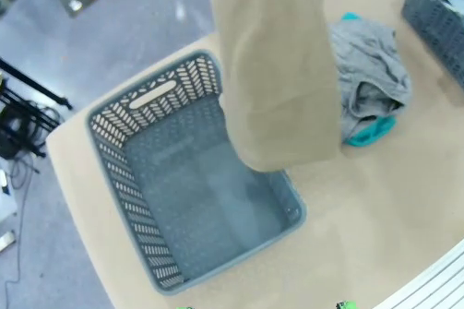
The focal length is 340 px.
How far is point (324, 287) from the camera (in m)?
0.523
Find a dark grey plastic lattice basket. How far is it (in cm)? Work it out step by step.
Position in the image: (198, 211)
Edges: (138, 83), (237, 261)
Apparent size = √((237 − 138)² + (261 − 83)²) = 204 px
True size ≈ 32.1 cm
Distance from the camera = focal length × true size ÷ apparent size = 340 × 32.1 ÷ 204 = 53.5 cm
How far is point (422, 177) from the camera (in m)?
0.545
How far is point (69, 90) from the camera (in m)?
1.620
